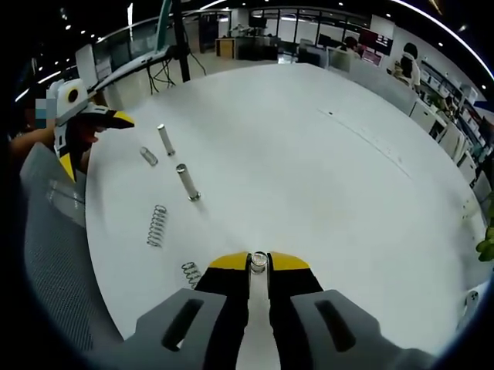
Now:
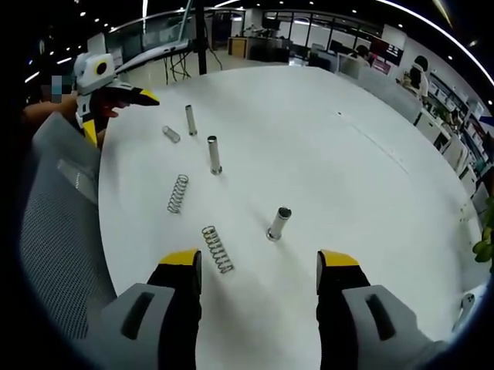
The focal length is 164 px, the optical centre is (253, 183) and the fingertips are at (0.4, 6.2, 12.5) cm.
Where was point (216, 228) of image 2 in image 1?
[195, 263]
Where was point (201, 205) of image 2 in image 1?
[181, 236]
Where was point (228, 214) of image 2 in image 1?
[207, 246]
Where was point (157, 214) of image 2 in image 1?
[140, 247]
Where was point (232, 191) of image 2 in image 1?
[212, 216]
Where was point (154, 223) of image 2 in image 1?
[138, 257]
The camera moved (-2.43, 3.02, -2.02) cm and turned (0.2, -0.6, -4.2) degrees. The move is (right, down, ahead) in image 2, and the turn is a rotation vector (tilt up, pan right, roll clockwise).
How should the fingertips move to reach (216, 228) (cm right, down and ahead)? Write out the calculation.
Match in image 1: (195, 263)
Lens distortion: too large to triangulate
Depth ≈ 17.6 cm
Right of the camera ≈ -4.1 cm
Down from the camera ≈ 5.1 cm
From the fingertips = (right, down, depth) - fingertips = (-4.1, 5.1, 17.6) - (0.4, 6.2, 12.5) = (-4.5, -1.1, 5.1) cm
Is that point where the fingertips would close? no
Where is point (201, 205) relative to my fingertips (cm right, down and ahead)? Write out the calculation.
Match in image 1: (181, 236)
Lens distortion: too large to triangulate
Depth ≈ 19.2 cm
Right of the camera ≈ -6.2 cm
Down from the camera ≈ 2.7 cm
From the fingertips = (right, down, depth) - fingertips = (-6.2, 2.7, 19.2) - (0.4, 6.2, 12.5) = (-6.6, -3.5, 6.7) cm
Is that point where the fingertips would close? no
